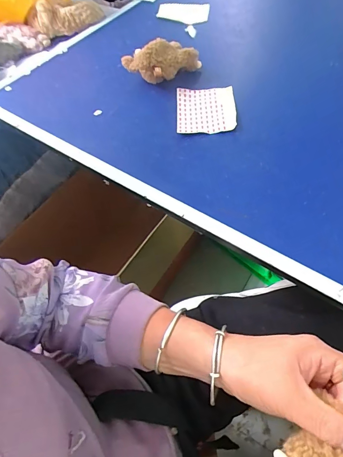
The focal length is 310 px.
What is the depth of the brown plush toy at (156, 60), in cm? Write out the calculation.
Opposite edges: (128, 71), (193, 47)
Real span ≈ 12.8 cm
Span in the image = √((193 − 128)² + (71 − 47)²) = 69 px
Distance from the camera = focal length × real span / span in the image = 310 × 12.8 / 69 = 57.5 cm
